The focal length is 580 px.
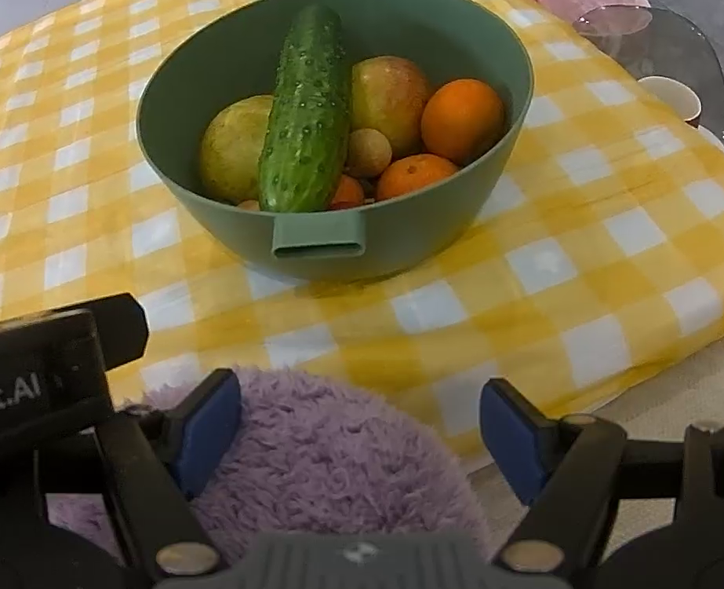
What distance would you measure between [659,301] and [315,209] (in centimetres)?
16.6

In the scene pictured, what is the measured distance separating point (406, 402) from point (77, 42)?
46.9 centimetres

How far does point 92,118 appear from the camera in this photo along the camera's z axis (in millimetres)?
397

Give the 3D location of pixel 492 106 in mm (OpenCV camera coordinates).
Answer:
(63, -89, 267)

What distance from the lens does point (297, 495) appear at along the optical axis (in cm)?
13.2

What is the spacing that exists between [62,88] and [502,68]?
0.368 m

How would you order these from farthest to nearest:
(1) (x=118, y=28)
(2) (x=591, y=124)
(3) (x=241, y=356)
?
(1) (x=118, y=28), (2) (x=591, y=124), (3) (x=241, y=356)

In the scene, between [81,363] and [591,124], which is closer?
[81,363]

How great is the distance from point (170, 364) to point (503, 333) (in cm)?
15.1

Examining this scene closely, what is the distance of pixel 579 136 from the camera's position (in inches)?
12.78

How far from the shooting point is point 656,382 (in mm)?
255

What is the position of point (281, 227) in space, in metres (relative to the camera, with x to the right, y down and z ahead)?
(-0.029, -0.024, 0.206)

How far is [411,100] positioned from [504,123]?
0.049 metres

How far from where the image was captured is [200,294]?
290mm

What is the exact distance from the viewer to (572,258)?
0.904 ft

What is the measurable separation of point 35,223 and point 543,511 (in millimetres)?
363

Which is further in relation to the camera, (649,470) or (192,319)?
(192,319)

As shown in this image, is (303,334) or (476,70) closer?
(303,334)

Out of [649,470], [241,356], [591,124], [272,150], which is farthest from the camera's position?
[591,124]

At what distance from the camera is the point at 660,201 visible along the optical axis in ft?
0.953

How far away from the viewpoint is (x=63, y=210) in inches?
13.45

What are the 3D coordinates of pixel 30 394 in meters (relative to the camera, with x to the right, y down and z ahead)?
(-0.049, 0.016, 0.077)

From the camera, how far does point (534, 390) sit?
0.240 meters
